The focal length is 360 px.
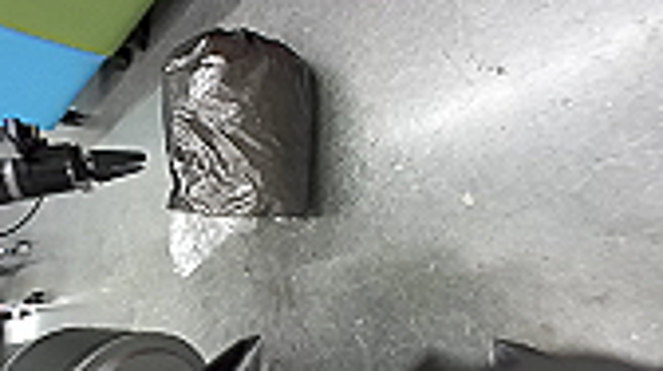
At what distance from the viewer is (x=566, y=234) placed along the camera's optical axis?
0.422 meters

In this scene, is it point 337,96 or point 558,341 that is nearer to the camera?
point 558,341

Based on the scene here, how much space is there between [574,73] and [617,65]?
0.134 ft

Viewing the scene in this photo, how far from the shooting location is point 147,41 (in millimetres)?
1137

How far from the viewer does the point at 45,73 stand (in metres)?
1.080

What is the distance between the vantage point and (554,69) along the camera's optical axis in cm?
44.2

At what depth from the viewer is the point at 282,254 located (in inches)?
27.75

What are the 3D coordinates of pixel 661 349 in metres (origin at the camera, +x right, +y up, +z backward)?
(0.339, -0.169, -0.365)

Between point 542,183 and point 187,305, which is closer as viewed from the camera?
point 542,183

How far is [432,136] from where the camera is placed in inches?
20.97

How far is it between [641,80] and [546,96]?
0.090m

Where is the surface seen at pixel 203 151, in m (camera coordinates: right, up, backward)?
(-0.187, 0.049, -0.523)

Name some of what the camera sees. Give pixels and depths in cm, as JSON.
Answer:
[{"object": "dark trash bag", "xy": [238, 128], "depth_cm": 52.2}, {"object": "gray floor", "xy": [443, 179], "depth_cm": 51.7}]

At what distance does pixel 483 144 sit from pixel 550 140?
0.079m

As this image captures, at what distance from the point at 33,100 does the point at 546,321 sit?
5.040 feet

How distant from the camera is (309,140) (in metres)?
0.614

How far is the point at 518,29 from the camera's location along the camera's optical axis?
47.0 centimetres

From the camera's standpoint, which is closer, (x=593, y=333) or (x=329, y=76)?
(x=593, y=333)
